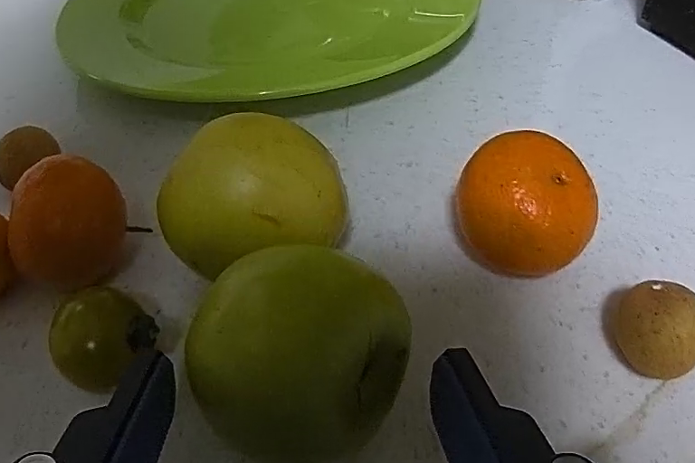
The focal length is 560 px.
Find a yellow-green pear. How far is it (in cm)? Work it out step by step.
Location: (252, 193)
Endpoints: (157, 215), (337, 165)
Span in pixels = √((337 - 157)² + (215 - 165)²) = 187 px
True span ≈ 4.9 cm
Distance from the camera = focal length · true span / span in pixels = 560 · 4.9 / 187 = 14.7 cm
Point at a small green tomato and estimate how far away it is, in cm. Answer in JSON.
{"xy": [96, 338], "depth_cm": 12.8}
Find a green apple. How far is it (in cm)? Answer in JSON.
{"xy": [299, 352], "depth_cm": 9.5}
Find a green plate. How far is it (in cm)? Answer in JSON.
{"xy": [268, 13], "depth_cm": 27.3}
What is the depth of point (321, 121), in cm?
21.5
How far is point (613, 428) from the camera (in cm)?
12.2
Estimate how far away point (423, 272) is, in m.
0.16
